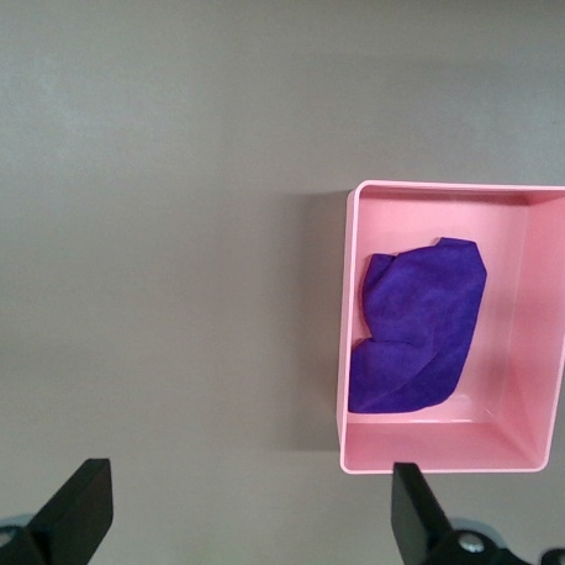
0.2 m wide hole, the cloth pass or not Yes.
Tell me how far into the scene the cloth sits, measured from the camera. 0.565 m.
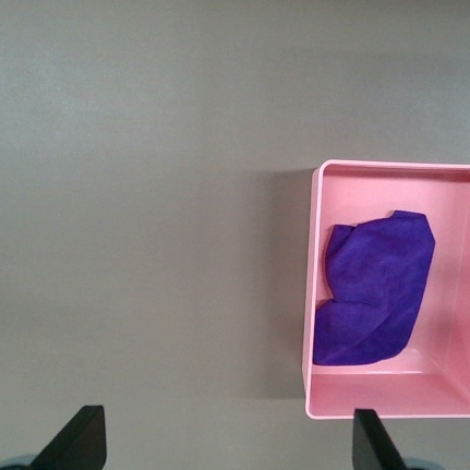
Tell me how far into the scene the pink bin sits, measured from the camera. 0.629 m.
